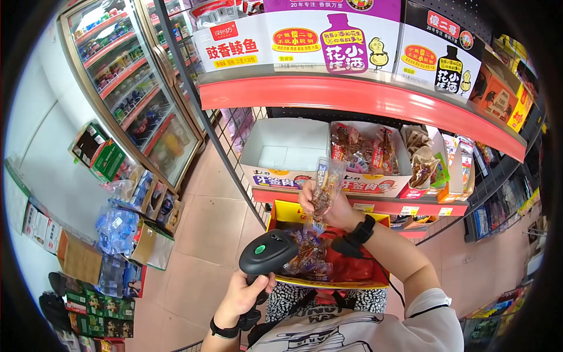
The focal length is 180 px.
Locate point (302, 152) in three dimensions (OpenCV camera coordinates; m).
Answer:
(0.069, -0.067, 0.541)

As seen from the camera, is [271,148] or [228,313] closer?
[228,313]

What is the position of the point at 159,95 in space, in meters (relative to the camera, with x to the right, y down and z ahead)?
(-1.579, -1.053, 1.817)

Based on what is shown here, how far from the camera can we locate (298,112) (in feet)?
1.972

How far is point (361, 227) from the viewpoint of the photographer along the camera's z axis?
30.7 cm

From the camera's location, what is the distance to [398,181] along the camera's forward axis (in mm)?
357

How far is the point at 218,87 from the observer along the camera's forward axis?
0.917m

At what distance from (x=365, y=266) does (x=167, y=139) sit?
5.082 ft

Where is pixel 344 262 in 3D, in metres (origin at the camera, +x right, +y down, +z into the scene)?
(0.212, 0.285, 0.510)

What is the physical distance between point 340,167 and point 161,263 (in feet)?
4.314

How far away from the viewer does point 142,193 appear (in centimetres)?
85.7

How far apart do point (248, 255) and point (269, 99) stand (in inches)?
33.53

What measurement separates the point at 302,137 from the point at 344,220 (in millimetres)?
280

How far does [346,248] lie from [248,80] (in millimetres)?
886

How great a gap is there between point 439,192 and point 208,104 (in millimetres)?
1286

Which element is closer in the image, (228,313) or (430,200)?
(228,313)

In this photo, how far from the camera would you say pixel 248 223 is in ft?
3.945

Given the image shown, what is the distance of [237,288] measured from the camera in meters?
0.243

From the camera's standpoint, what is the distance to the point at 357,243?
32.1 centimetres

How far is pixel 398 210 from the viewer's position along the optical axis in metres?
0.420
